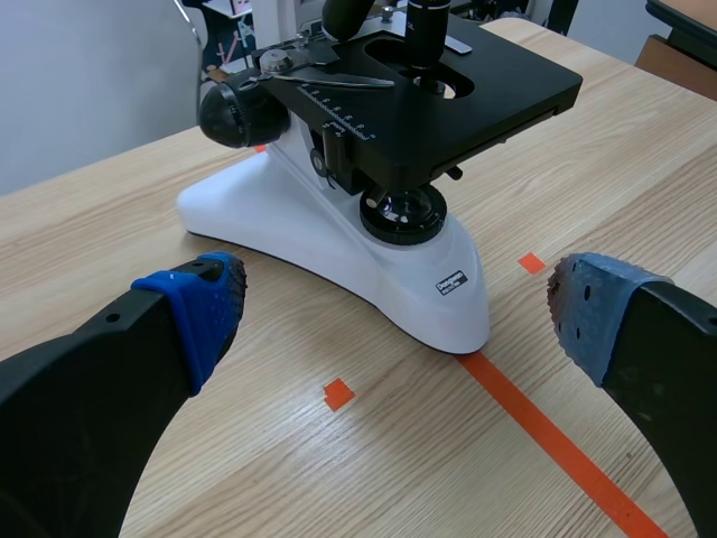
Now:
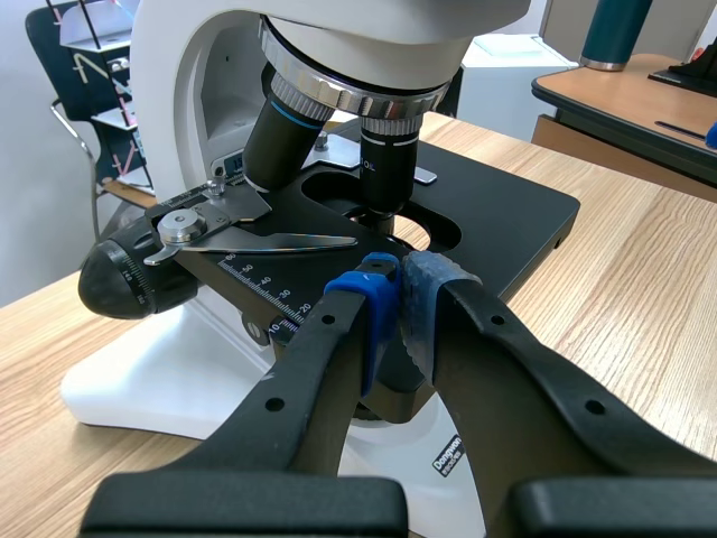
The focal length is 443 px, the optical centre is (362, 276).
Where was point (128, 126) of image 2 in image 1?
[234, 14]
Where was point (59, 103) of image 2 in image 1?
out of view
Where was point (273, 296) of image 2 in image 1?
[329, 109]
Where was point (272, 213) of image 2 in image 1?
[339, 61]
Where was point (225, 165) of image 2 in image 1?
[311, 28]
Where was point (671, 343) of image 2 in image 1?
[690, 256]
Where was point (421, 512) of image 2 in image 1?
[421, 318]
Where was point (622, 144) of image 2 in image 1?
out of view
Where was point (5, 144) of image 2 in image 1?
[129, 24]
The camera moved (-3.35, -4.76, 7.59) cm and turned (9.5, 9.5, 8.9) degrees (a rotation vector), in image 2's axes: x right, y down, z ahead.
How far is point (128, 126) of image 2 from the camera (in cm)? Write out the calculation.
Match in image 1: (234, 14)
Lens distortion: small
Without the rotation = (234, 14) rotated by (-9.5, -9.5, -8.9) degrees = (129, 118)
Shift in y = 118 - 126 = -8 px, too small to triangulate
Estimated depth ≈ 99.5 cm
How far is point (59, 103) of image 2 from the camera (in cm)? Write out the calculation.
Match in image 1: out of view, so can't triangulate
Estimated depth ≈ 116.4 cm
